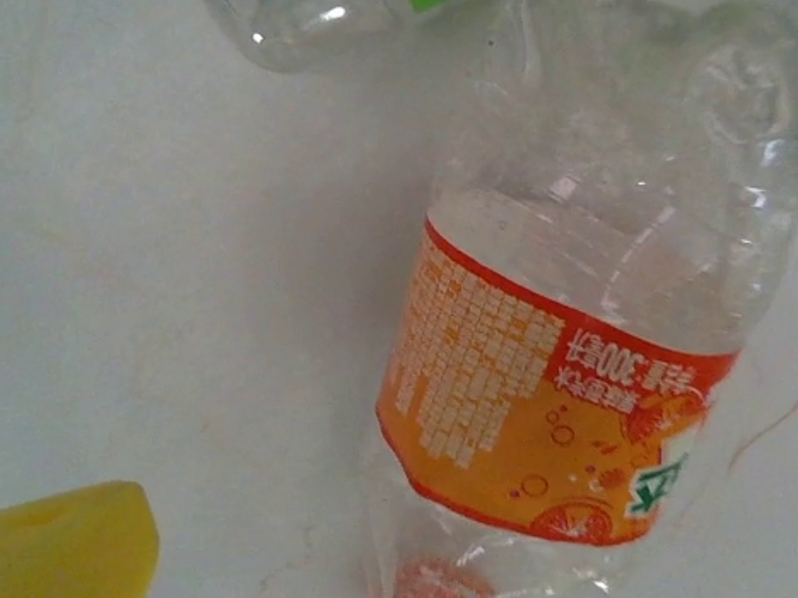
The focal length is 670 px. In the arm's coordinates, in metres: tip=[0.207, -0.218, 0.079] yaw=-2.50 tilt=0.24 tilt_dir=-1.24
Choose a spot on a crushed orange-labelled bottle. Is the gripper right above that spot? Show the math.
Crushed orange-labelled bottle: pixel (563, 404)
Going straight down, the gripper lands at: (482, 469)
Gap right in the image ≈ 0.013 m
Gap up in the image ≈ 0.012 m
Image right, in the arm's axes = (cos(yaw), sin(yaw)) = (cos(-2.50), sin(-2.50)) = (-0.801, -0.598)
Image up, in the arm's axes = (-sin(yaw), cos(yaw)) = (0.598, -0.801)
Move = gap right × image right + gap up × image up = 0.013 × (-0.801, -0.598) + 0.012 × (0.598, -0.801) = (-0.003, -0.017) m
Goal = tip + move = (0.207, -0.218) + (-0.003, -0.017) = (0.204, -0.235) m
Length of the move = √((-0.003)² + (-0.017)²) = 0.017 m
Lined up (within 0.02 m)? 0.017 < 0.02, so yes
